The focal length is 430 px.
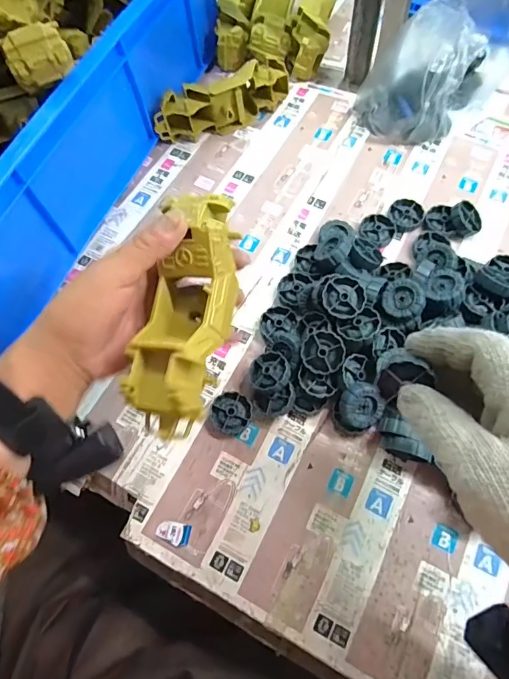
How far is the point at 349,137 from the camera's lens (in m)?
0.544

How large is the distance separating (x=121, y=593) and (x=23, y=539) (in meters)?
0.202

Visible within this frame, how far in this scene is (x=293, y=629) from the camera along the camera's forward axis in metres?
0.342

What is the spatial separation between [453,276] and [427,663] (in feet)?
1.069

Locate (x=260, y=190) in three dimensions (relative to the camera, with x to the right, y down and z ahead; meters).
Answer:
(0.008, -0.181, 0.522)

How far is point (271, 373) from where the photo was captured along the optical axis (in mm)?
396

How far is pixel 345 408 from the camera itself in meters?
0.376

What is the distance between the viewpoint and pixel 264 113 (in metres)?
0.574

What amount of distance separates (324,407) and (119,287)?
219mm

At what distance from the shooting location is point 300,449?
0.396 meters

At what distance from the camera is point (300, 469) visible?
39.1cm

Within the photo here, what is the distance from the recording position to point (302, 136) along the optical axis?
0.554 m

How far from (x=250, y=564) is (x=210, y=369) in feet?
0.587

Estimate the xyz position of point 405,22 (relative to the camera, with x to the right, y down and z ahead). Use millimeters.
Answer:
(168, -352, 478)

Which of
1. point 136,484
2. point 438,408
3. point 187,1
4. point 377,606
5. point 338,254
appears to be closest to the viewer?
point 438,408

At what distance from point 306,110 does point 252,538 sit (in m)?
0.523

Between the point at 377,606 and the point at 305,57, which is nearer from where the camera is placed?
the point at 377,606

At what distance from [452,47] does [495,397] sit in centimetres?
41.9

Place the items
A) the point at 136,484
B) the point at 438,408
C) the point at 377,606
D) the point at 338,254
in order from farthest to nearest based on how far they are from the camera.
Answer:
1. the point at 338,254
2. the point at 136,484
3. the point at 377,606
4. the point at 438,408

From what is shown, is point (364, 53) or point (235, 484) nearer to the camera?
point (235, 484)

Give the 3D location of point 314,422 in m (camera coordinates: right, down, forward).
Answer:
(0.057, 0.079, 0.406)

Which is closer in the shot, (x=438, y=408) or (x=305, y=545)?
(x=438, y=408)

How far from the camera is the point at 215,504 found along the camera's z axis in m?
0.380
